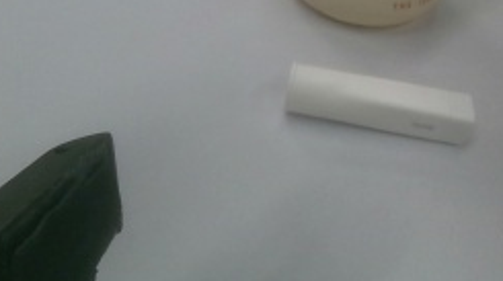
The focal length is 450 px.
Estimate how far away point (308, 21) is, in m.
0.28
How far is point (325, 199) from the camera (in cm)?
19.3
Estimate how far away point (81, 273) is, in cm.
7.5
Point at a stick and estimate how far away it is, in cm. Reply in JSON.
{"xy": [378, 101], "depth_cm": 20.9}
